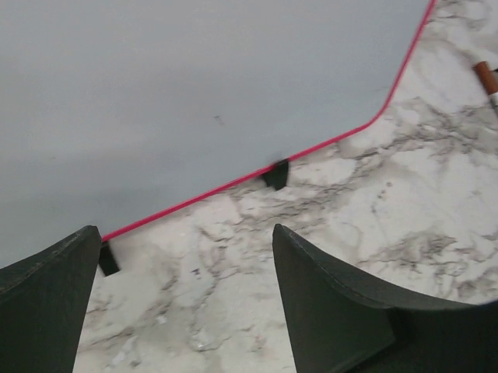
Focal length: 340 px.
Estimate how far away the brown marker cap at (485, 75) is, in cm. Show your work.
True span ≈ 4.2 cm
Endpoints: (478, 63), (495, 92)
Apparent span = sqrt((495 - 478)^2 + (92 - 63)^2) = 34 px
Depth = focal length * true span / apparent span = 340 * 4.2 / 34 = 42.0 cm
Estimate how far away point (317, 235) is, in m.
0.317
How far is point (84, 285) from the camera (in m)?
0.125
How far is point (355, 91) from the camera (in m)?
0.274
